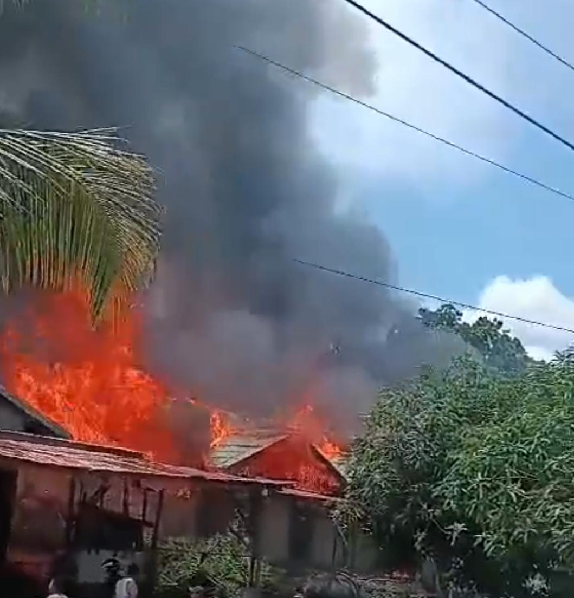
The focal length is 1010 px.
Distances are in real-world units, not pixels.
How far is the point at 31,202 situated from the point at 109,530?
993 cm

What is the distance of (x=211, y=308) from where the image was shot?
22.6m

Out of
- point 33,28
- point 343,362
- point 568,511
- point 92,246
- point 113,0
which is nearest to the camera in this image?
point 92,246

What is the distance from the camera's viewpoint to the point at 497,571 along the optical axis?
40.0 feet

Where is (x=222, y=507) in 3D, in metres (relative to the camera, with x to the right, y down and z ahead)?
(-0.91, 2.93, 14.25)

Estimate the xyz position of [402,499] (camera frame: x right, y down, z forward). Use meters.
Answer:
(1.42, 2.46, 12.43)

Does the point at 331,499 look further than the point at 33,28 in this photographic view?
No

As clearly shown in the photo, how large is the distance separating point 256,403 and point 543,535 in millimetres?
12975

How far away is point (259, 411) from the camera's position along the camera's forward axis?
22874 mm

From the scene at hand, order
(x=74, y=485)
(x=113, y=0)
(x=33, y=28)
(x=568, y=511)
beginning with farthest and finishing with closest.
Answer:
(x=33, y=28) > (x=74, y=485) > (x=568, y=511) > (x=113, y=0)

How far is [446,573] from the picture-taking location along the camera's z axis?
12.9 meters

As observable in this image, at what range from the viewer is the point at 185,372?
71.8 ft

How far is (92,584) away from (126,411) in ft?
23.9

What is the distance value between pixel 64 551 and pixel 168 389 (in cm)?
793

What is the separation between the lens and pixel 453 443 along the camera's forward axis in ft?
39.6

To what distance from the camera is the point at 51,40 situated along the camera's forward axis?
19399 mm

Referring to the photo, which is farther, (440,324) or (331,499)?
(440,324)

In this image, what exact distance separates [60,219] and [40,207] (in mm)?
109

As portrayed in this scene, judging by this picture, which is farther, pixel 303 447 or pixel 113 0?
pixel 303 447

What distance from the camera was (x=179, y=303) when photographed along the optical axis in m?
22.4

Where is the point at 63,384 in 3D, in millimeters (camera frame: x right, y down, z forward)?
(-4489, 1723, 20318)

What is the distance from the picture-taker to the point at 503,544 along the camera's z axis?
10777mm

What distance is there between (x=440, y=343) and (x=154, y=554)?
565 inches
